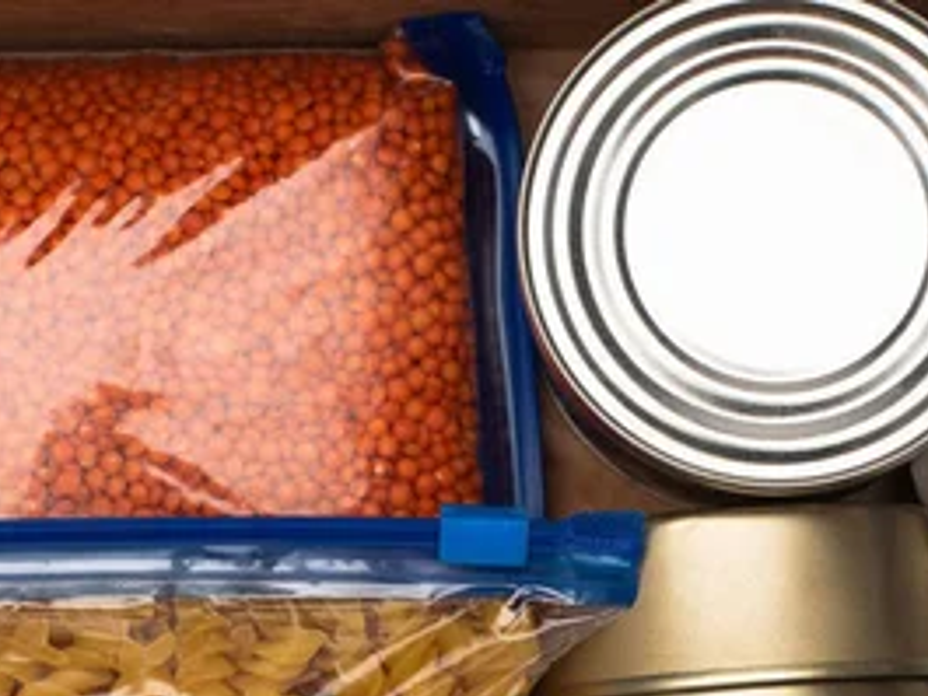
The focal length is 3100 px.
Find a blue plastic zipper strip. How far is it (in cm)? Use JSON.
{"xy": [495, 243], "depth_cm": 51.0}
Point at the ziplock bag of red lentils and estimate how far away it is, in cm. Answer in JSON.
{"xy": [75, 288], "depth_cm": 47.8}
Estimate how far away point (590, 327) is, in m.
0.47
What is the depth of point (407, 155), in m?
0.49
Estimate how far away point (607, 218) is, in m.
0.47
